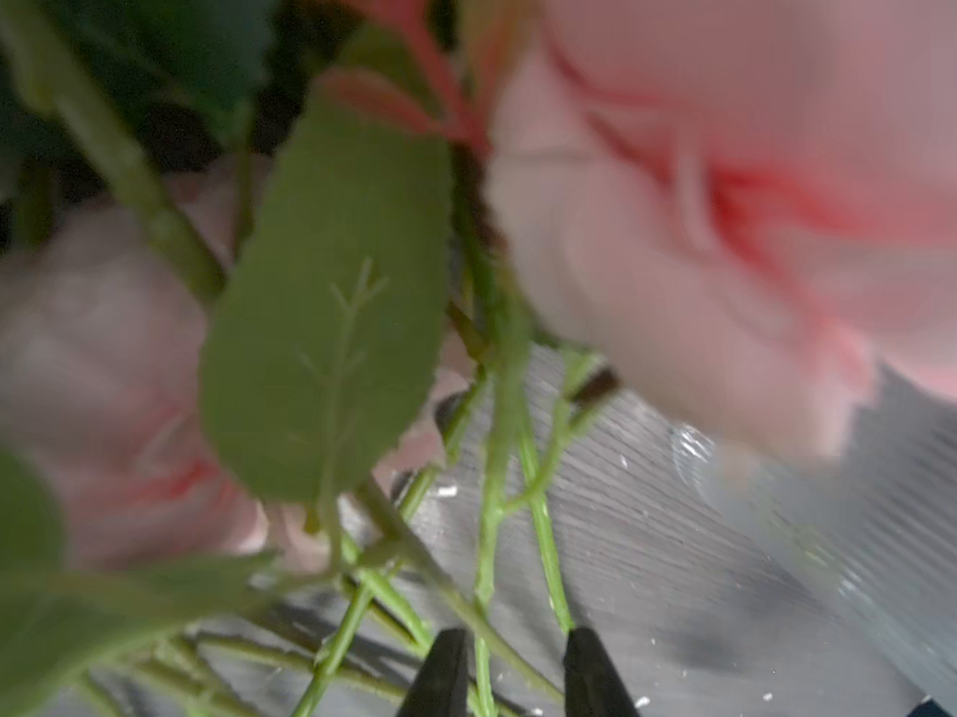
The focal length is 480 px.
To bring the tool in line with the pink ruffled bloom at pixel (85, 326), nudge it left.
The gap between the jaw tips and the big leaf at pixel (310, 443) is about 6 centimetres.
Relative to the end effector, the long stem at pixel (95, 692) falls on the left.
